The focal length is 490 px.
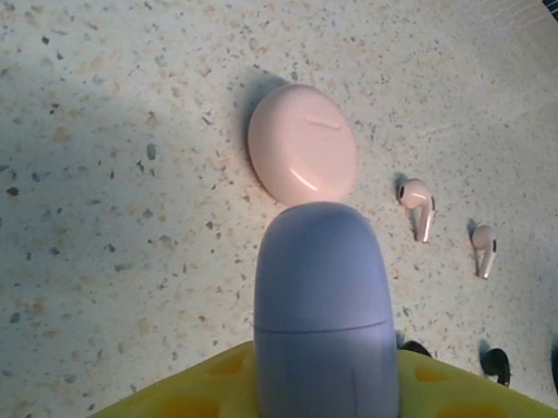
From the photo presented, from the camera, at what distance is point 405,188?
0.792 ft

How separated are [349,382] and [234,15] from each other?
169mm

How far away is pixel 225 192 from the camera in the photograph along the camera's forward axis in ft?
0.560

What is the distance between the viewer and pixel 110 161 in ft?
0.476

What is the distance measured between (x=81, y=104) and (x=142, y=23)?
1.58 inches

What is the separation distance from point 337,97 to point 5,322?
167 mm

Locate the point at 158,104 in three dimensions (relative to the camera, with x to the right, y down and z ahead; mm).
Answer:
(-39, -34, 162)

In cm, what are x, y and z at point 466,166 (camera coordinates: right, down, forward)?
(12.4, -2.8, 31.5)

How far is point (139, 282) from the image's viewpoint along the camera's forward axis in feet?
0.463

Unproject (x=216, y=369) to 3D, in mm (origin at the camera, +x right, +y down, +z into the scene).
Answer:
(-10, 26, 82)

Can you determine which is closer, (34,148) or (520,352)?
(34,148)

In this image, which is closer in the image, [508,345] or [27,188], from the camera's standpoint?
[27,188]

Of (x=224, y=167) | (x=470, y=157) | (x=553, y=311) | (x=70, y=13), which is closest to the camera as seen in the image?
(x=70, y=13)

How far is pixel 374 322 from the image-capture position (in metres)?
0.068

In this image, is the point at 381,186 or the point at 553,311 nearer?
the point at 381,186

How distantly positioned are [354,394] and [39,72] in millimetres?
121

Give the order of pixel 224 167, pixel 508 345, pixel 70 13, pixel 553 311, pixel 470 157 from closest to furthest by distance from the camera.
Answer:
pixel 70 13 < pixel 224 167 < pixel 508 345 < pixel 470 157 < pixel 553 311

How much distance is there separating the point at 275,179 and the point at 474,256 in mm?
168

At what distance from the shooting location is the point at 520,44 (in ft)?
1.628

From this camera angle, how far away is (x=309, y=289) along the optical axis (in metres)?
0.067

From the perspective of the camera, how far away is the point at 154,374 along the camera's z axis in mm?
137

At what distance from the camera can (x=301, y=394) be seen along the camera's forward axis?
6.6 centimetres

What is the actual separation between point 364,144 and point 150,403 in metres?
0.185
